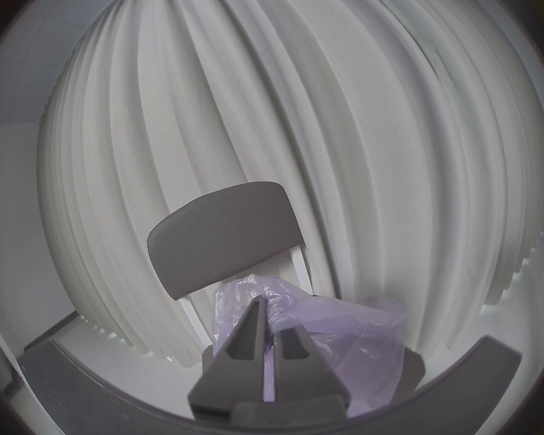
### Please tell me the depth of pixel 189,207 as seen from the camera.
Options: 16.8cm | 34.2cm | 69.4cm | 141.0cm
34.2cm

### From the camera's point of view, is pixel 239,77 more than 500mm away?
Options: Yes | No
No

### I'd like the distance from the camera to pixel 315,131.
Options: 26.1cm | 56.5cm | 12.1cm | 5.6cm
26.1cm

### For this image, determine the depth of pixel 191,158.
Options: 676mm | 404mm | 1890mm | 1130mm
404mm

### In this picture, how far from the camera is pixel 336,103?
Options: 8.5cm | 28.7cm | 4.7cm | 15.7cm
28.7cm

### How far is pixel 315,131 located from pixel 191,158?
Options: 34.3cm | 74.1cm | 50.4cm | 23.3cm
34.3cm

